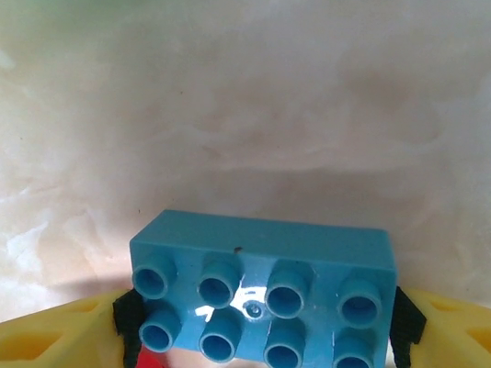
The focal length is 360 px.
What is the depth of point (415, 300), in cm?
8.1
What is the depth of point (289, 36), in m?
0.086
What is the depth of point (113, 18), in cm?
9.3
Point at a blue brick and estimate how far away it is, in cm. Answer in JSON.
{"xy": [292, 296], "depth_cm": 8.2}
